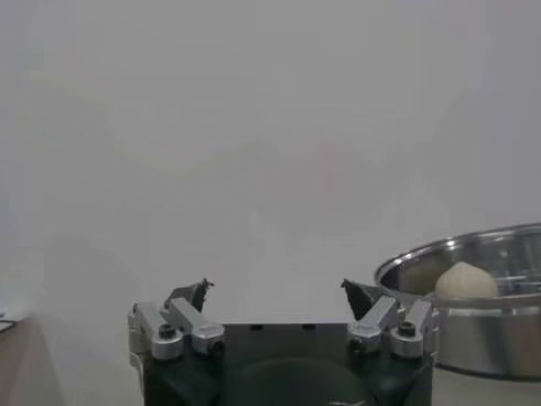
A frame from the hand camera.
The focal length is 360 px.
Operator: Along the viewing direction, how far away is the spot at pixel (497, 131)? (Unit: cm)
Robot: About 68.9 cm
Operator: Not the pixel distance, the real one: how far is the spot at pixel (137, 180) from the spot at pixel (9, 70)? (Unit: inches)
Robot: About 13.1 in
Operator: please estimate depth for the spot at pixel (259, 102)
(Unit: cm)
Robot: About 68.3 cm
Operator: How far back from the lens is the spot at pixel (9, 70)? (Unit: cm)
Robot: About 68.7 cm
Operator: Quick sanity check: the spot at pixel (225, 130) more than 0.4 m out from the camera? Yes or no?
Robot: Yes
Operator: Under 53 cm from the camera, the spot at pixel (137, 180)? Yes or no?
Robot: No
